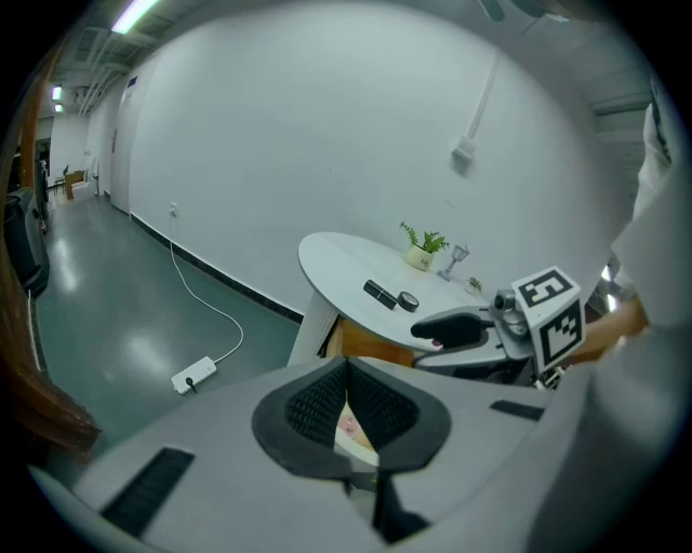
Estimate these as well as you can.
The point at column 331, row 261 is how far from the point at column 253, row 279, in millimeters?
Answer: About 904 mm.
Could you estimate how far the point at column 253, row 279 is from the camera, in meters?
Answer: About 1.050 m.
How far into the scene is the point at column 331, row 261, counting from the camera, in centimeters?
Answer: About 38.6 cm.
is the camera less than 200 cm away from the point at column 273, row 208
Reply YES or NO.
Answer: YES.
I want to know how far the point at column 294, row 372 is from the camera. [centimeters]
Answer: About 8.2 cm.
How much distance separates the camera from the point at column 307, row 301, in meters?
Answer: About 1.045 m.
